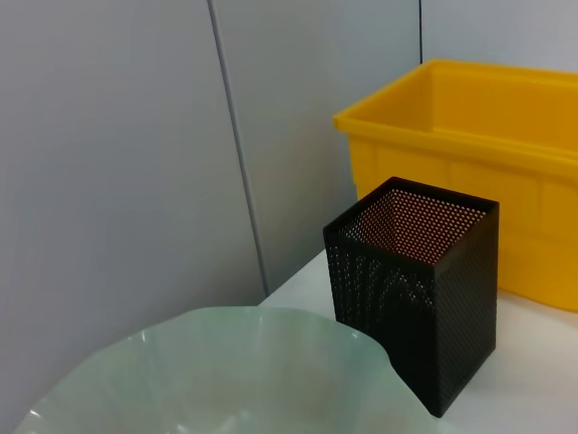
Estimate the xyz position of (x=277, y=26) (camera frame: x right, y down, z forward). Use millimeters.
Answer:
(-9, -151, 485)

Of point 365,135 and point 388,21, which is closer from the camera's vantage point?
point 365,135

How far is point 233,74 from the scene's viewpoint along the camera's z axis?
0.447m

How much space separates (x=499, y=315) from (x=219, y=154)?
227mm

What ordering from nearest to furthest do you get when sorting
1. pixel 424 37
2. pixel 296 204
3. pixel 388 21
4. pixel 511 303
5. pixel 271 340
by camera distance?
pixel 271 340 < pixel 511 303 < pixel 296 204 < pixel 388 21 < pixel 424 37

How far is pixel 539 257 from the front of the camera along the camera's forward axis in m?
0.399

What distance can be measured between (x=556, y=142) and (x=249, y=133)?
239 millimetres

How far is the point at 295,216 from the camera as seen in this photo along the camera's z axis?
550 millimetres

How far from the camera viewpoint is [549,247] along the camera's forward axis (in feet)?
1.278

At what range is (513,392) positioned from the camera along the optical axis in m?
0.363

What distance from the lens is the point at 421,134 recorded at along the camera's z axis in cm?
40.7

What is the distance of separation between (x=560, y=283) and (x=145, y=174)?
0.277m

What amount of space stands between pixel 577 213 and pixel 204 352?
236mm

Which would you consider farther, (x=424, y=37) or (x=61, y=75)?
(x=424, y=37)

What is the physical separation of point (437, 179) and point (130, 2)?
227 millimetres

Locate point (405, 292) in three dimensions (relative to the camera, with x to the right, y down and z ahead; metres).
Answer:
(0.061, 0.040, 0.320)

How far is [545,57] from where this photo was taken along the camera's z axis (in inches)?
28.14

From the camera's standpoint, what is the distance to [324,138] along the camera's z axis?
1.882 feet

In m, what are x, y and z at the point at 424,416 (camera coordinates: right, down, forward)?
(0.064, 0.093, 0.289)

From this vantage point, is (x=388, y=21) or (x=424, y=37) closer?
(x=388, y=21)

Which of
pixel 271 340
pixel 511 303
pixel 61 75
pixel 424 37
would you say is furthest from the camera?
pixel 424 37

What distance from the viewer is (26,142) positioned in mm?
321

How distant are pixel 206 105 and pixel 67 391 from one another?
8.12 inches
